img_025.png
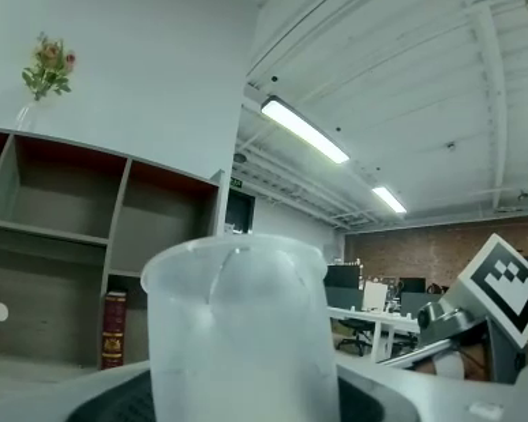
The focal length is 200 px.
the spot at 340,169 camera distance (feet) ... 11.2
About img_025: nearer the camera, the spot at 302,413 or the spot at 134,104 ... spot at 302,413
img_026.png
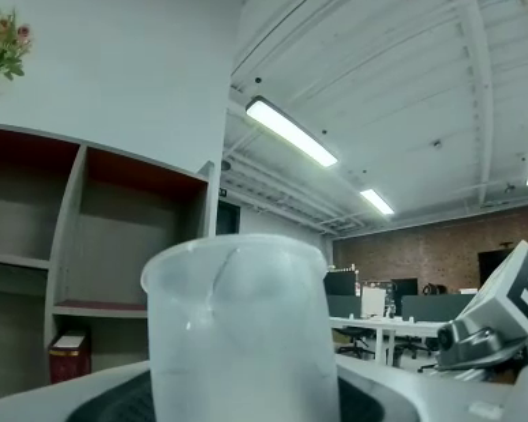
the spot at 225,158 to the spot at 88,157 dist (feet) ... 8.7
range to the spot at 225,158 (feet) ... 9.5
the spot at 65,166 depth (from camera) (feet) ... 1.0
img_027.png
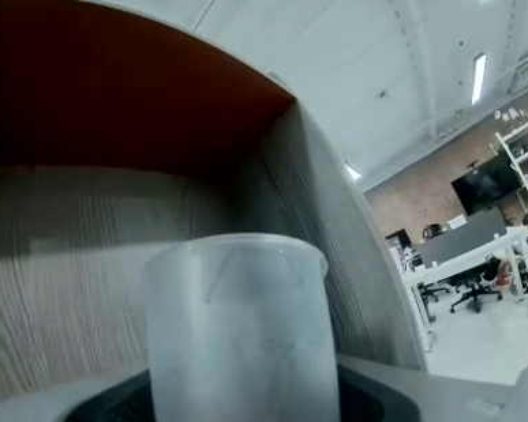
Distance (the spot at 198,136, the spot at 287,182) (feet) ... 0.3
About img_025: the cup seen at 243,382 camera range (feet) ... 0.2
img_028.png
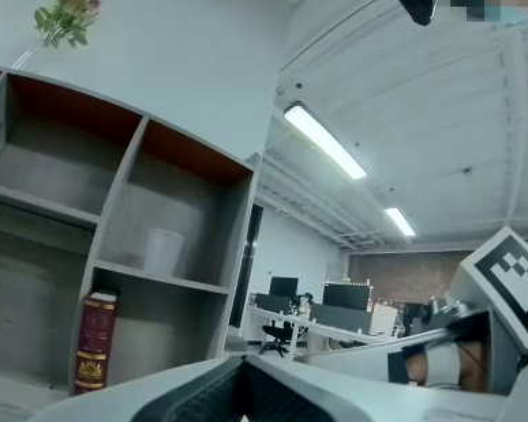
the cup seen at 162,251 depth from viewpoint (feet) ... 1.1
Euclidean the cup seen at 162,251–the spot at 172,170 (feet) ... 0.8
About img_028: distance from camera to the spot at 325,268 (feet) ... 16.3
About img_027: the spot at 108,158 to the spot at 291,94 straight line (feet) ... 0.6
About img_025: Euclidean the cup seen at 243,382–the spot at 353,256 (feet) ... 19.8
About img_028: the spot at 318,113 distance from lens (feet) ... 7.4
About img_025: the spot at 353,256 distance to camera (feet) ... 17.9
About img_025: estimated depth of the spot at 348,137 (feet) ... 9.0
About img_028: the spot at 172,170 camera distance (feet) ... 1.6
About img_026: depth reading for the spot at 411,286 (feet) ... 11.9
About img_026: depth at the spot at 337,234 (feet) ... 18.5
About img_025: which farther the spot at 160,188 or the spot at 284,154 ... spot at 284,154
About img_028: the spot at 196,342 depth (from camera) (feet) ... 1.4
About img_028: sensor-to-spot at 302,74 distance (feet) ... 6.2
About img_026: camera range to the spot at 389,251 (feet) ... 15.1
